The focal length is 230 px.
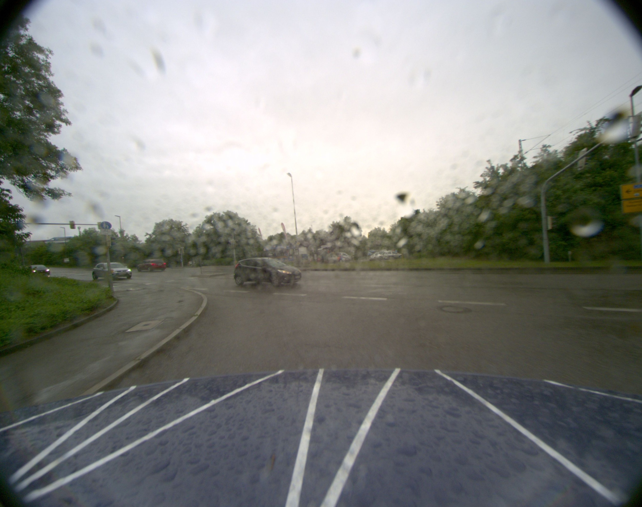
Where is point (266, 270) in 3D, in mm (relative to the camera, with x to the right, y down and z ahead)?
(-2805, 750, 11395)

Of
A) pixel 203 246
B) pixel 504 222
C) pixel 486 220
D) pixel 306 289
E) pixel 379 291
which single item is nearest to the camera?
pixel 379 291

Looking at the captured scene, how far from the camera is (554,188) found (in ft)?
57.3

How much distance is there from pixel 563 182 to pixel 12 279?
32.0 meters

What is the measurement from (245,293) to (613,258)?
2361 centimetres

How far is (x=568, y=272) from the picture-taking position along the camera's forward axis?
43.9ft

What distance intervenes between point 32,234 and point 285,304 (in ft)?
60.6

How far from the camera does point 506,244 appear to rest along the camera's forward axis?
17634mm

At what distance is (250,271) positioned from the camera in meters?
11.8

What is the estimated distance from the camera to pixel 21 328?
4509 mm

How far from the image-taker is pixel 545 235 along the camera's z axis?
15.1 metres

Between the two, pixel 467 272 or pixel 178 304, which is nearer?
pixel 178 304

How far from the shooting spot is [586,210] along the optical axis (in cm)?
1526

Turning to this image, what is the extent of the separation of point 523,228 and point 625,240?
16.4 ft

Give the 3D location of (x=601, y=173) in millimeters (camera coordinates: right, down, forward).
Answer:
(22301, -6550, 17977)

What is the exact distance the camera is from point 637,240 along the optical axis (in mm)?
14683

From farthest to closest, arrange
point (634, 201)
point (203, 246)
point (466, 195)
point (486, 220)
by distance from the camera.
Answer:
point (203, 246)
point (466, 195)
point (486, 220)
point (634, 201)

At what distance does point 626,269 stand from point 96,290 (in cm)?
2635

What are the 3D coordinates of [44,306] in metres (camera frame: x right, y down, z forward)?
(-7.13, 1.30, 5.78)

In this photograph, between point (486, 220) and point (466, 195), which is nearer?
point (486, 220)

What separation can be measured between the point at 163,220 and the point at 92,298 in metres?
63.7

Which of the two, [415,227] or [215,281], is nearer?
[215,281]

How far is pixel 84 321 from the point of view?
19.5ft
